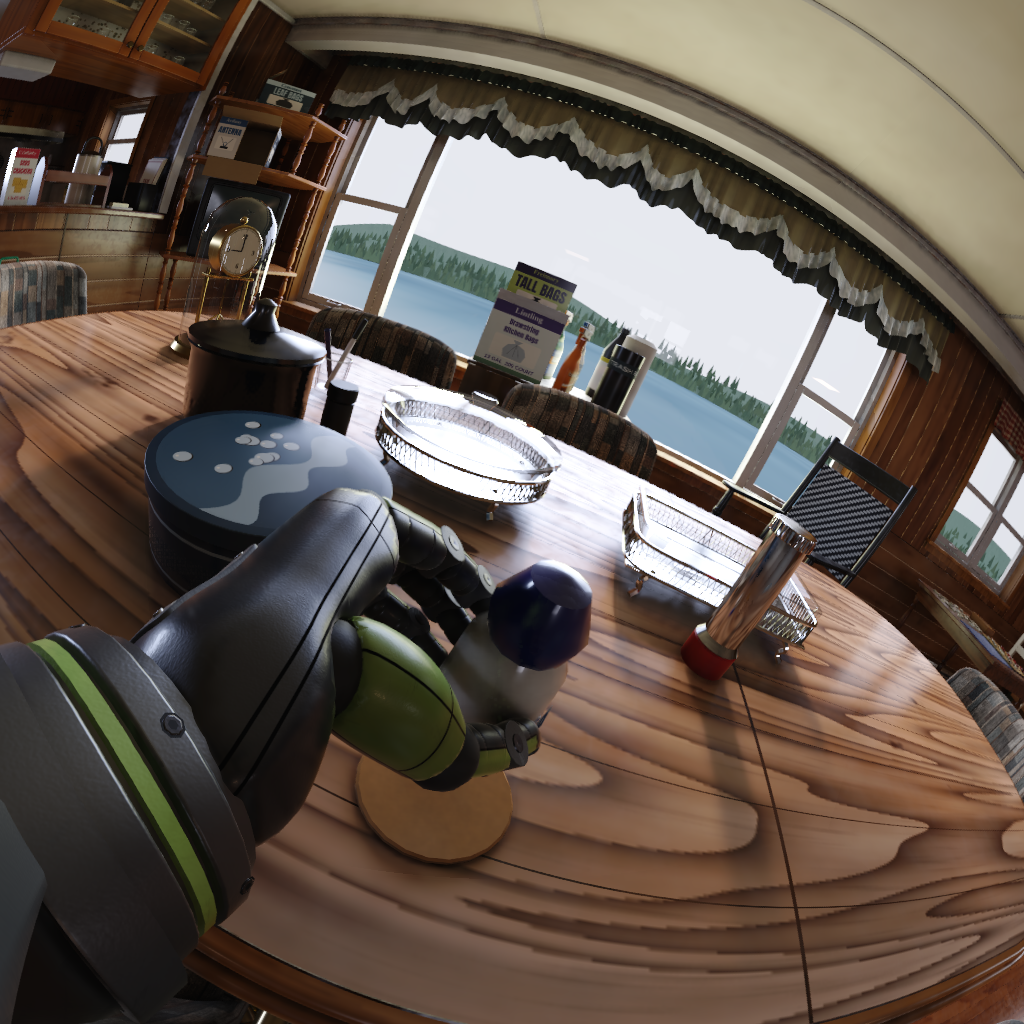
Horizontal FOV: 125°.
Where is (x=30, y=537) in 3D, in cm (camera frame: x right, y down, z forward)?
(-35.7, 1.9, 21.4)

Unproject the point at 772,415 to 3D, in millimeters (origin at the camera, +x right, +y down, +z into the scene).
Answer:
(1440, -533, 2274)

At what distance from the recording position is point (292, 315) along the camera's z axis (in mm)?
2408

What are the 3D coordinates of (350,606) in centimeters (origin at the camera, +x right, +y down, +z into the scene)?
(-3.7, 2.1, 10.0)

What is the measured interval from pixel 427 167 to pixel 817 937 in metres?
2.973

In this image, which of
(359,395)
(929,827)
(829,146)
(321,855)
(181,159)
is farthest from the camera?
(181,159)

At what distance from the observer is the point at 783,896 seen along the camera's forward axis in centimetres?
20.7

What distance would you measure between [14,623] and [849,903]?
0.612 meters

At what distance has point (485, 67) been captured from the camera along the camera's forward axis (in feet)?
5.561

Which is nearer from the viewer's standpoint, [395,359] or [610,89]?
[395,359]

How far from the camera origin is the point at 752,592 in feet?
1.260

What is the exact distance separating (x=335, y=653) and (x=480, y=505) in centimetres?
47.5

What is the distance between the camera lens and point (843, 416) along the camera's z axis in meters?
2.185

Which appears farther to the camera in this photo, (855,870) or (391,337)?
(391,337)

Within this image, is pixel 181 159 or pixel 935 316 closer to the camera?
pixel 181 159

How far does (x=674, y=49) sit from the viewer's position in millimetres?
1063

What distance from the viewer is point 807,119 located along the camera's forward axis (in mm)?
1087

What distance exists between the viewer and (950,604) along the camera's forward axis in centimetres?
190.0

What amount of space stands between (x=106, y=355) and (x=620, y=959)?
0.896 m

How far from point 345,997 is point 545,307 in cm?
173.7

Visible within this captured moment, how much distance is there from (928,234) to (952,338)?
3.043ft

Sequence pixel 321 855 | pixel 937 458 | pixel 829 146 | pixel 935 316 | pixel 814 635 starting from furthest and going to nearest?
1. pixel 937 458
2. pixel 935 316
3. pixel 829 146
4. pixel 814 635
5. pixel 321 855

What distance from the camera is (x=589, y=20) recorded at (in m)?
1.056
